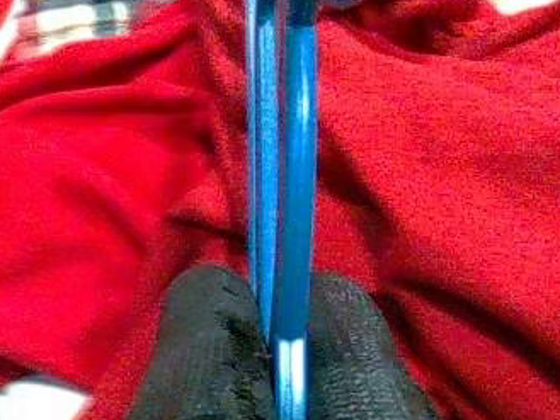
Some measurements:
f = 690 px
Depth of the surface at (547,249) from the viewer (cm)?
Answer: Approx. 16.3 cm.
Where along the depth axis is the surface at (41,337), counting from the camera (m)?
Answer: Approx. 0.171 m.
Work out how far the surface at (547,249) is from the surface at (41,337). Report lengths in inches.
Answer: Approx. 4.8 in.
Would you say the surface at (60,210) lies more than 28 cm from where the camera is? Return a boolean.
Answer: False
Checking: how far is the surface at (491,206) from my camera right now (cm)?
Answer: Approx. 16.8 cm.
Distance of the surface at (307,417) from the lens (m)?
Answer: Approx. 0.067 m.
